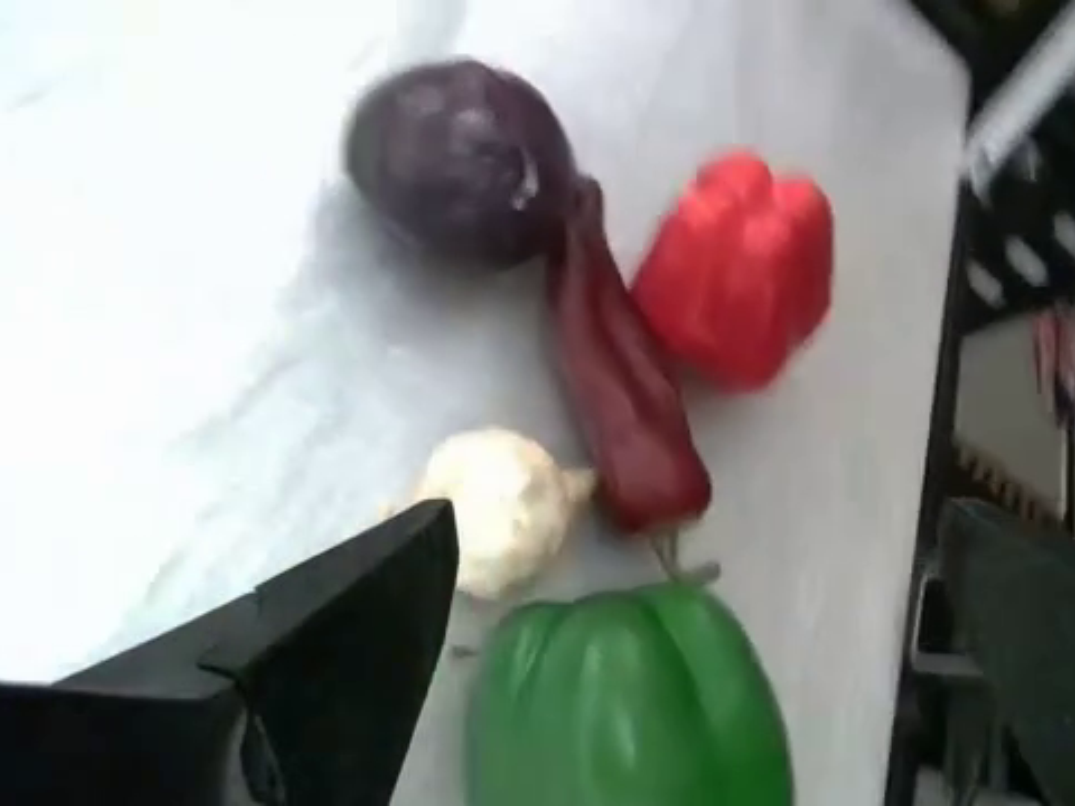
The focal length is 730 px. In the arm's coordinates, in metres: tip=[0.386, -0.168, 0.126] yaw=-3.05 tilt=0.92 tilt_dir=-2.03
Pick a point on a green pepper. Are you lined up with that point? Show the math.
Green pepper: at (625, 706)
Where the gripper would land if lowered vertically: (415, 620)
Gap right in the picture ~ 0.026 m
Gap up in the picture ~ -0.023 m
Picture right, in the arm's axes = (cos(yaw), sin(yaw)) = (cos(-3.05), sin(-3.05)) = (-0.996, -0.091)
Picture up, in the arm's axes = (-sin(yaw), cos(yaw)) = (0.091, -0.996)
Move = gap right * picture right + gap up * picture up = 0.026 * (-0.996, -0.091) + (-0.023) * (0.091, -0.996) = (-0.028, 0.021) m
Goal = tip + move = (0.386, -0.168) + (-0.028, 0.021) = (0.358, -0.147) m
Distance to move = sqrt((-0.028)**2 + 0.021**2) = 0.035 m
Lined up (within 0.02 m)? 0.035 >= 0.02, so no
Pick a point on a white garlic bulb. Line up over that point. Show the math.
White garlic bulb: at (496, 502)
Where the gripper would land if lowered vertically: (415, 620)
Gap right in the picture ~ 0.003 m
Gap up in the picture ~ 0.025 m
Picture right, in the arm's axes = (cos(yaw), sin(yaw)) = (cos(-3.05), sin(-3.05)) = (-0.996, -0.091)
Picture up, in the arm's axes = (-sin(yaw), cos(yaw)) = (0.091, -0.996)
Move = gap right * picture right + gap up * picture up = 0.003 * (-0.996, -0.091) + 0.025 * (0.091, -0.996) = (-0.001, -0.025) m
Goal = tip + move = (0.386, -0.168) + (-0.001, -0.025) = (0.385, -0.193) m
Distance to move = sqrt((-0.001)**2 + (-0.025)**2) = 0.025 m
Lined up already (within 0.02 m)? 0.025 >= 0.02, so no
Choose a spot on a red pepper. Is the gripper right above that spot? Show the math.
Red pepper: at (737, 265)
Where the gripper would land if lowered vertically: (415, 620)
Gap right in the picture ~ 0.065 m
Gap up in the picture ~ 0.105 m
Picture right, in the arm's axes = (cos(yaw), sin(yaw)) = (cos(-3.05), sin(-3.05)) = (-0.996, -0.091)
Picture up, in the arm's axes = (-sin(yaw), cos(yaw)) = (0.091, -0.996)
Move = gap right * picture right + gap up * picture up = 0.065 * (-0.996, -0.091) + 0.105 * (0.091, -0.996) = (-0.055, -0.110) m
Goal = tip + move = (0.386, -0.168) + (-0.055, -0.110) = (0.331, -0.278) m
Distance to move = sqrt((-0.055)**2 + (-0.110)**2) = 0.123 m
Lined up (within 0.02 m)? 0.123 >= 0.02, so no
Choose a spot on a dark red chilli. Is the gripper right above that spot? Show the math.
Dark red chilli: at (619, 381)
Where the gripper would land if lowered vertically: (415, 620)
Gap right in the picture ~ 0.044 m
Gap up in the picture ~ 0.072 m
Picture right, in the arm's axes = (cos(yaw), sin(yaw)) = (cos(-3.05), sin(-3.05)) = (-0.996, -0.091)
Picture up, in the arm's axes = (-sin(yaw), cos(yaw)) = (0.091, -0.996)
Move = gap right * picture right + gap up * picture up = 0.044 * (-0.996, -0.091) + 0.072 * (0.091, -0.996) = (-0.037, -0.076) m
Goal = tip + move = (0.386, -0.168) + (-0.037, -0.076) = (0.349, -0.244) m
Distance to move = sqrt((-0.037)**2 + (-0.076)**2) = 0.085 m
Lined up (within 0.02 m)? 0.085 >= 0.02, so no
